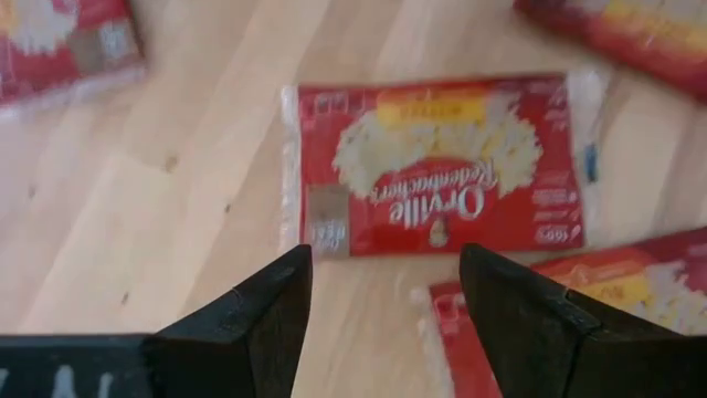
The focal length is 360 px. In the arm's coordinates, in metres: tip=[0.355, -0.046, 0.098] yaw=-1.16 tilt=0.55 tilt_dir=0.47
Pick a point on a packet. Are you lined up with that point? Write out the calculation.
Packet: pixel (70, 49)
Where the gripper would land: (380, 269)
Gap right in the image: about -0.206 m
Gap up in the image: about 0.146 m
Image right, in the arm's axes = (cos(yaw), sin(yaw)) = (cos(-1.16), sin(-1.16)) = (0.399, -0.917)
Image up, in the arm's axes = (-sin(yaw), cos(yaw)) = (0.917, 0.399)
Move = gap right * image right + gap up * image up = -0.206 * (0.399, -0.917) + 0.146 * (0.917, 0.399) = (0.052, 0.247) m
Goal = tip + move = (0.355, -0.046) + (0.052, 0.247) = (0.407, 0.201) m
Length of the move = sqrt(0.052^2 + 0.247^2) = 0.252 m
Lined up (within 0.02 m)? 0.252 >= 0.02, so no
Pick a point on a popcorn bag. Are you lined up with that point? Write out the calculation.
Popcorn bag: pixel (433, 166)
Where the gripper would land: (380, 269)
Gap right in the image: about 0.032 m
Gap up in the image: about 0.058 m
Image right, in the arm's axes = (cos(yaw), sin(yaw)) = (cos(-1.16), sin(-1.16)) = (0.399, -0.917)
Image up, in the arm's axes = (-sin(yaw), cos(yaw)) = (0.917, 0.399)
Move = gap right * image right + gap up * image up = 0.032 * (0.399, -0.917) + 0.058 * (0.917, 0.399) = (0.066, -0.006) m
Goal = tip + move = (0.355, -0.046) + (0.066, -0.006) = (0.421, -0.052) m
Length of the move = sqrt(0.066^2 + (-0.006)^2) = 0.066 m
Lined up (within 0.02 m)? 0.066 >= 0.02, so no
